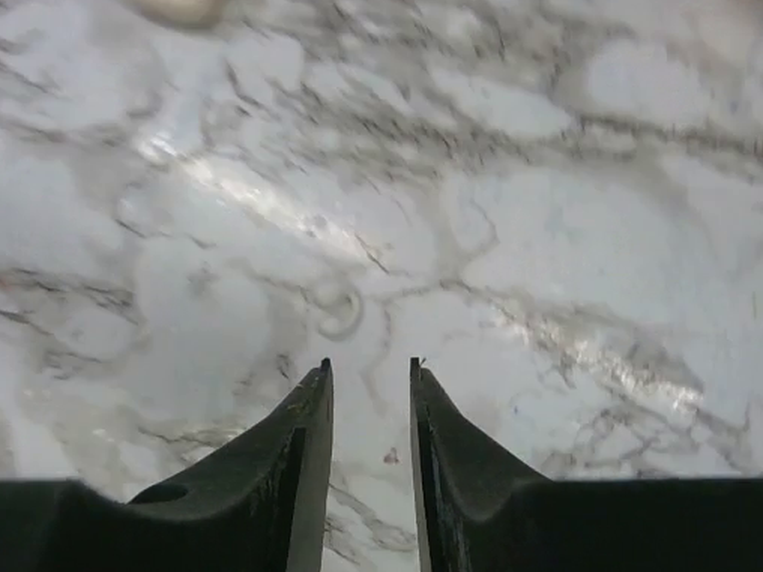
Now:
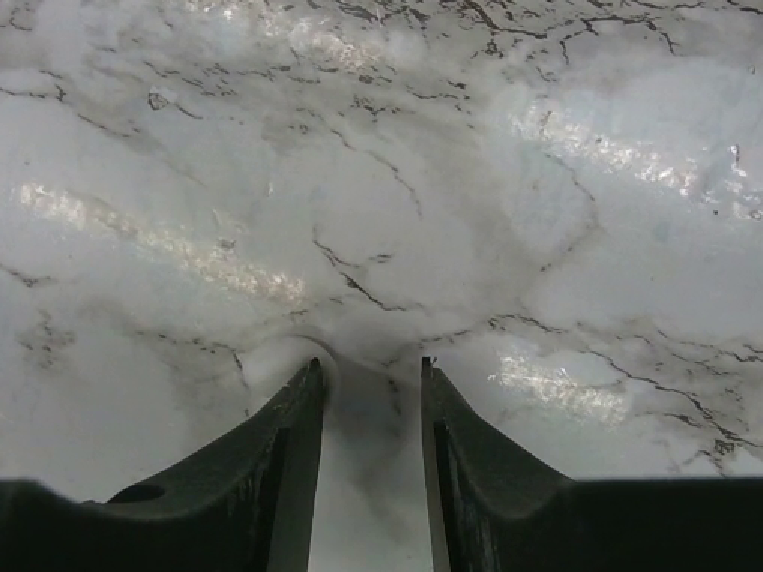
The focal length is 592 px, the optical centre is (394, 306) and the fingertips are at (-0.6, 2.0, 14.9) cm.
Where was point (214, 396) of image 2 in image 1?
[288, 316]
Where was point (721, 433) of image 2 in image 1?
[563, 355]
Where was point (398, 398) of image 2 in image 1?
[390, 324]
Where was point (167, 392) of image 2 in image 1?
[263, 311]
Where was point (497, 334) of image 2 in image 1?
[444, 290]
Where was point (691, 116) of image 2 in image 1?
[539, 192]
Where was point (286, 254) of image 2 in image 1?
[337, 239]
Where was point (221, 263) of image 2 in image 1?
[303, 241]
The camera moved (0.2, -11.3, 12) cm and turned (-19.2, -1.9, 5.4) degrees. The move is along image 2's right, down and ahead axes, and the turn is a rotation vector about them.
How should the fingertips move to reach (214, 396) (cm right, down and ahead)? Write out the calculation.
Match in image 1: (288, 316)
Lens distortion: small
Without the rotation = (288, 316) rotated by (19.2, 1.9, -5.4) degrees = (295, 122)
Parallax in y = 122 − 396 = -274 px
Pixels from centre = 122 − 306 = -184 px
Depth = (focal length × move down − pixels from centre × move ahead) ÷ parallax = (592 × (-11.3) − (-184) × 12) ÷ (-274) = (-6689.6 − (-2208)) ÷ (-274) = -4481.6 ÷ (-274) = 16.4 cm
Right of the camera = (x − centre x) × depth ÷ focal length = (214 − 394) × 16.4 ÷ 592 = -5.0 cm
Down from the camera = (y − centre y) × depth ÷ focal length = (396 − 306) × 16.4 ÷ 592 = 2.5 cm
Offset = (right, down, depth) − fingertips = (-5.0, 2.5, 16.4) − (-0.6, 2.0, 14.9) = (-4.4, 0.5, 1.5) cm
If I closed now, would that point be between the fingertips? maybe
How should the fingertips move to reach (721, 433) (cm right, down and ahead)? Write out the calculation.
Match in image 1: (563, 355)
Lens distortion: small
Without the rotation = (563, 355) rotated by (19.2, 1.9, -5.4) degrees = (585, 135)
Parallax in y = 135 − 433 = -298 px
Pixels from centre = 135 − 306 = -171 px
Depth = (focal length × move down − pixels from centre × move ahead) ÷ parallax = (592 × (-11.3) − (-171) × 12) ÷ (-298) = (-6689.6 − (-2052)) ÷ (-298) = -4637.6 ÷ (-298) = 15.6 cm
Right of the camera = (x − centre x) × depth ÷ focal length = (721 − 394) × 15.6 ÷ 592 = 8.6 cm
Down from the camera = (y − centre y) × depth ÷ focal length = (433 − 306) × 15.6 ÷ 592 = 3.3 cm
Offset = (right, down, depth) − fingertips = (8.6, 3.3, 15.6) − (-0.6, 2.0, 14.9) = (9.2, 1.3, 0.7) cm
If I closed now, would that point be between the fingertips? no
